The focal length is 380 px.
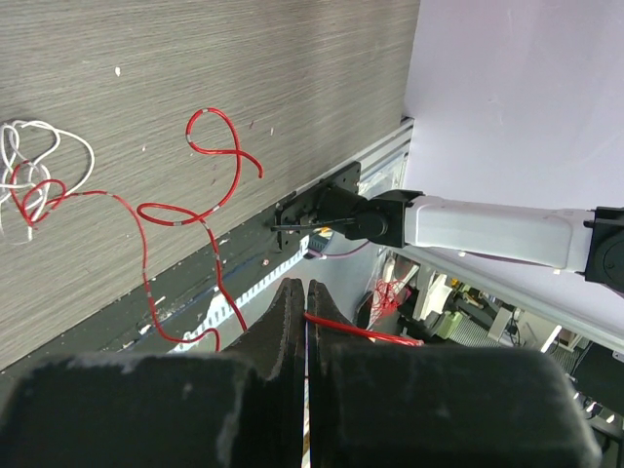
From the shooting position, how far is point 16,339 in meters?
0.288

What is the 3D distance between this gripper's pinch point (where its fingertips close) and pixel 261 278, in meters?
0.390

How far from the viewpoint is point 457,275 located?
2.726 feet

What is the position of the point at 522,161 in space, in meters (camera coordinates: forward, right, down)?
(0.674, 0.371, -0.133)

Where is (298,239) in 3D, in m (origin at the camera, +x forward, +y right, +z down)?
(0.559, -0.021, 0.005)

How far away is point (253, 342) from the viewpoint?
3.18 inches

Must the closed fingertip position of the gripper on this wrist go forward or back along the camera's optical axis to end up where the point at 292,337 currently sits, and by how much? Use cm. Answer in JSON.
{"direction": "back", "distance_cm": 6.5}

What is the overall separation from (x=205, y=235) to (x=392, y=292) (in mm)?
737

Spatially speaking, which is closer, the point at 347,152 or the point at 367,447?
the point at 367,447

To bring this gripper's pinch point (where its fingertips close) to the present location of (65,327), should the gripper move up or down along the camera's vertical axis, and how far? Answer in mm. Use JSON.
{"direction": "down", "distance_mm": 58}

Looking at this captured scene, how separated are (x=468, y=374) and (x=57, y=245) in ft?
1.073

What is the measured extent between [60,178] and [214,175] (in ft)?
0.472

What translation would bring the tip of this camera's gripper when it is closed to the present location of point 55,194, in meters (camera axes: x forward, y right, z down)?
(0.122, -0.181, -0.048)

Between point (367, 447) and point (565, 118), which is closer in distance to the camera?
point (367, 447)

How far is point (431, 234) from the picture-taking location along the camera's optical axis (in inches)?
18.87

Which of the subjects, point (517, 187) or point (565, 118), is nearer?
point (565, 118)

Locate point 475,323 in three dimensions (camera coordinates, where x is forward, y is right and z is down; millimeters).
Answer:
(1396, 595, 319)

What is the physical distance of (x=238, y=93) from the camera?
14.62 inches

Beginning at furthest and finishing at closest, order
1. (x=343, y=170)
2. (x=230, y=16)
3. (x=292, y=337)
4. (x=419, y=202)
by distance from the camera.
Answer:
(x=343, y=170)
(x=419, y=202)
(x=230, y=16)
(x=292, y=337)

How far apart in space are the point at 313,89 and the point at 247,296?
0.281m

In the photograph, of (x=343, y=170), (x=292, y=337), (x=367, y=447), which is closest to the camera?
(x=367, y=447)

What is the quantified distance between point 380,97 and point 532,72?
0.791 feet

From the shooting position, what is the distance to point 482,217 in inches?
17.13

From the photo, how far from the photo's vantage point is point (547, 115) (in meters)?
0.616

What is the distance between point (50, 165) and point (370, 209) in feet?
1.167

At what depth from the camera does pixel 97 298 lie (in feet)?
1.093

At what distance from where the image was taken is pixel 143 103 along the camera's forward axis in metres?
0.299
